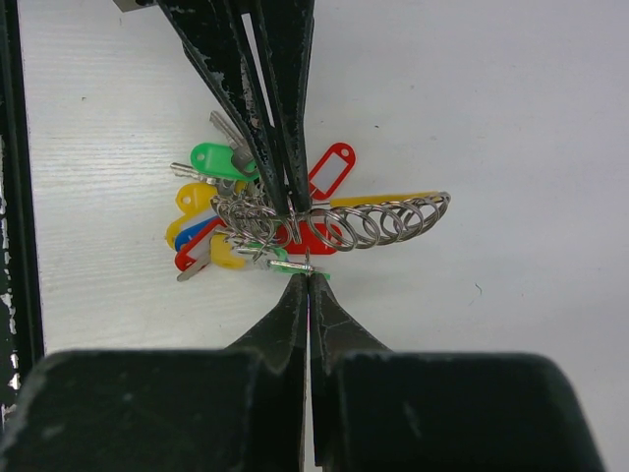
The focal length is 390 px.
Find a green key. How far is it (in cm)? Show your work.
Pixel: (210, 157)
Edges: (222, 178), (228, 146)
Span in the image = sqrt((228 - 222)^2 + (178 - 146)^2) = 33 px
True span: about 2.3 cm
Distance = focal length * true span / span in the image = 390 * 2.3 / 33 = 27.2 cm
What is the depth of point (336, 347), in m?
0.078
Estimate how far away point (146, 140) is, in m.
0.251
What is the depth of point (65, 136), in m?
0.240
